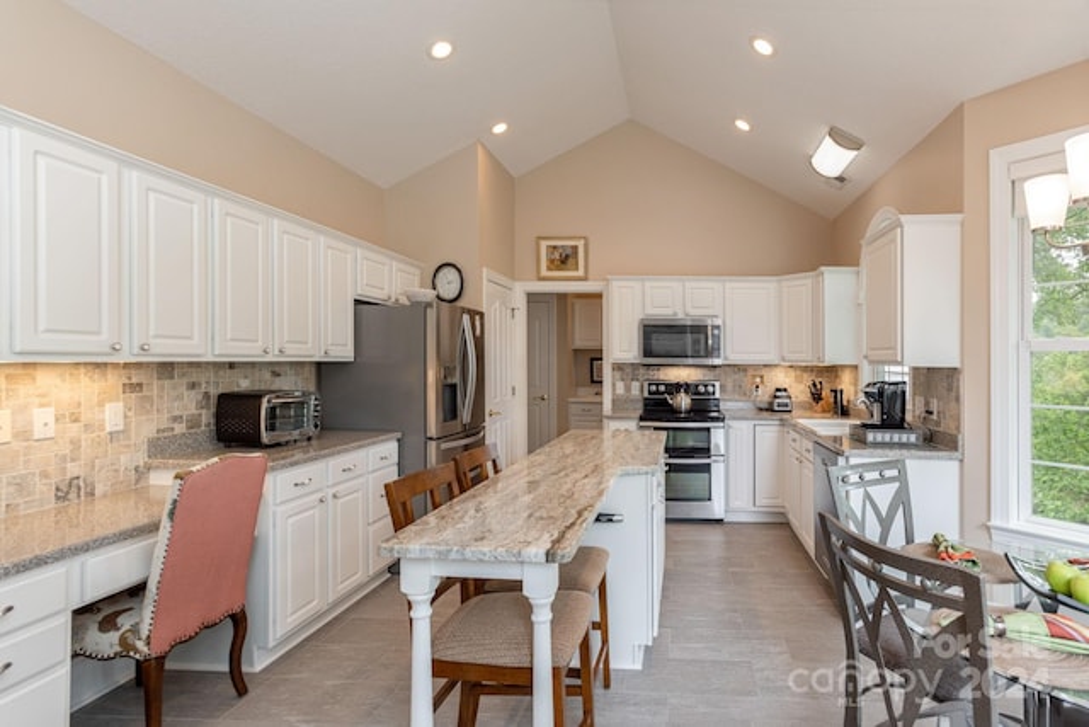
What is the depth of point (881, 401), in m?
3.863
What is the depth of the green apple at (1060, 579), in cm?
169.4
